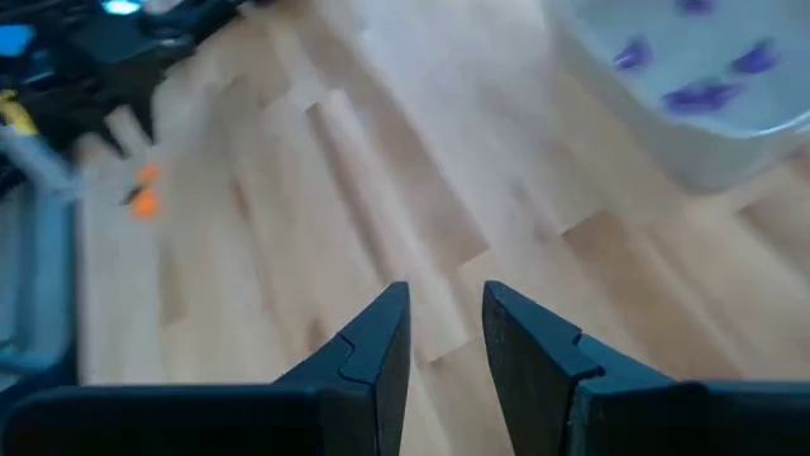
gap between jaw tips and the yellow tag located at (13, 109)?
A) 0.406m
B) 0.843m
-> A)
